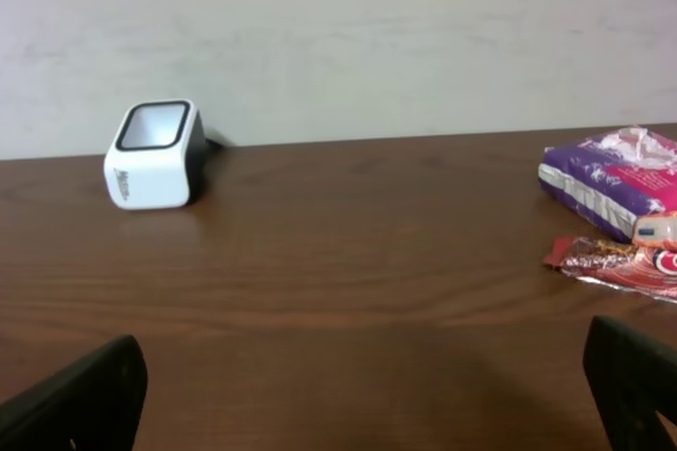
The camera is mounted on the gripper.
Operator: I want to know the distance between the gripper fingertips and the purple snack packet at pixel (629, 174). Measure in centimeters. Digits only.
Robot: 37.7
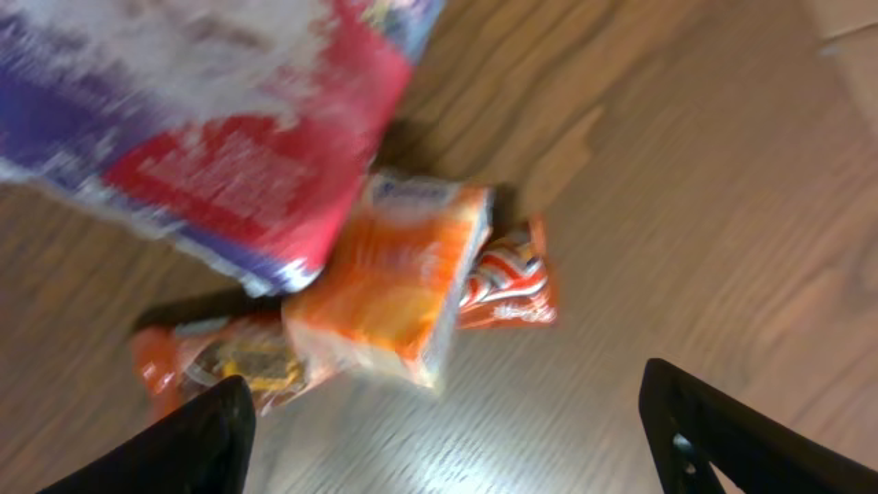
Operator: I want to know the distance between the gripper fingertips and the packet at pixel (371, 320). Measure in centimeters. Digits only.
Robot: 6.1
